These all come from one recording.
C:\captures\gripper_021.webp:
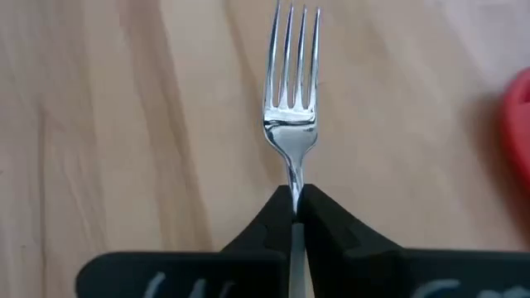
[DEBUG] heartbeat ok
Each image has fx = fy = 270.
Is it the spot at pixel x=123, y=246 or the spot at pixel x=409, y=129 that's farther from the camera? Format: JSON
{"answer": "spot at pixel x=409, y=129"}

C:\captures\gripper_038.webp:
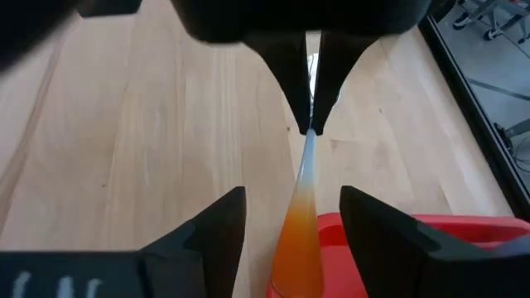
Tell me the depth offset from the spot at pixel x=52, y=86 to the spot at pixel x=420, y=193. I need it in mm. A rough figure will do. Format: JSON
{"answer_mm": 92}

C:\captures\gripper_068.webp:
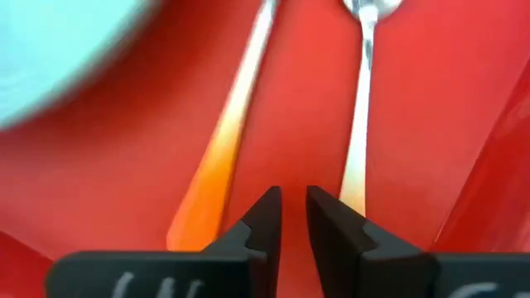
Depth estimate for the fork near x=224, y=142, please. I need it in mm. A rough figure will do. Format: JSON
{"answer_mm": 116}

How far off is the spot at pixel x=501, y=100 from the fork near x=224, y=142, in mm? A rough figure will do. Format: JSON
{"answer_mm": 114}

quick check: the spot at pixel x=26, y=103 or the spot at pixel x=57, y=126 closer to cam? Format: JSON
{"answer": "spot at pixel x=26, y=103"}

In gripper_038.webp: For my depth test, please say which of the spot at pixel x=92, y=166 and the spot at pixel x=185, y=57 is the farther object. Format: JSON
{"answer": "spot at pixel x=185, y=57"}

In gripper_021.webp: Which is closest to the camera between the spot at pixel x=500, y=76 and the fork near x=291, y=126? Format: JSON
{"answer": "fork near x=291, y=126"}

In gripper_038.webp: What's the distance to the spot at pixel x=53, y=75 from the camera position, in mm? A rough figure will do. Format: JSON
{"answer_mm": 185}

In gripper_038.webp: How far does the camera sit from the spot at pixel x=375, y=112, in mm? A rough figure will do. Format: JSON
{"answer_mm": 304}

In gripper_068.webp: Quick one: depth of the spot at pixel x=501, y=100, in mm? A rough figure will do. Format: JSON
{"answer_mm": 106}

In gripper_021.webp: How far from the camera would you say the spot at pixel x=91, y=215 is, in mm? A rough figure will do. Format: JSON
{"answer_mm": 127}

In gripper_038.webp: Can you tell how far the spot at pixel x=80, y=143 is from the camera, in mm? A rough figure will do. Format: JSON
{"answer_mm": 173}

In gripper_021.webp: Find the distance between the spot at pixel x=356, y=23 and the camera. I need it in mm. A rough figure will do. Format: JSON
{"answer_mm": 202}

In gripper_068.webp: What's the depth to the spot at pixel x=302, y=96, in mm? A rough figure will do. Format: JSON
{"answer_mm": 114}

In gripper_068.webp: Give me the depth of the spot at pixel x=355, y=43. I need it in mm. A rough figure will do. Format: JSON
{"answer_mm": 113}

